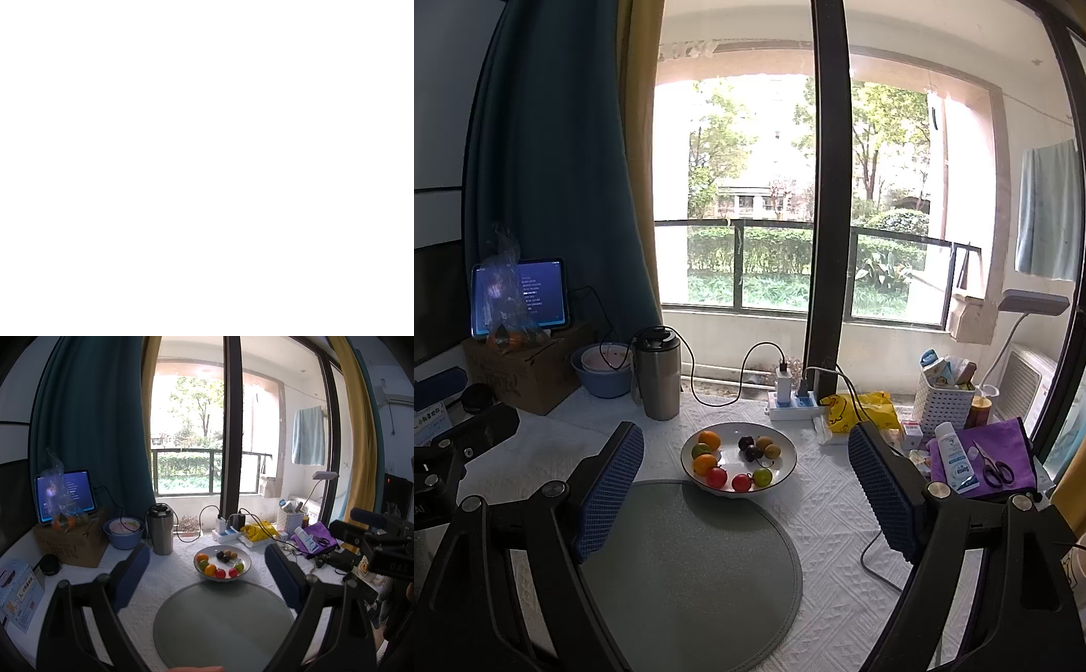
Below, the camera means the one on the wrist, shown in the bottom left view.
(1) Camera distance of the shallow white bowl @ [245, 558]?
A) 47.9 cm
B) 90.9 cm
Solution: A
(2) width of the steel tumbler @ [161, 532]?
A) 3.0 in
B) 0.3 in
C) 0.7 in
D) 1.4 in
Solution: A
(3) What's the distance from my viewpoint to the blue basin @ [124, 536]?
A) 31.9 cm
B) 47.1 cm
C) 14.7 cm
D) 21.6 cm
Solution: B
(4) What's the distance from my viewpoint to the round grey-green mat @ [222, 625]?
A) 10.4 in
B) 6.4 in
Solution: A
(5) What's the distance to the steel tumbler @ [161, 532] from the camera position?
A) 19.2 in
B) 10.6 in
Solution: A
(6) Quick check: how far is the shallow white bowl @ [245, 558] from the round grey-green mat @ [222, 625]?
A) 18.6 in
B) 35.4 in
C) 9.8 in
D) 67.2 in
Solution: C
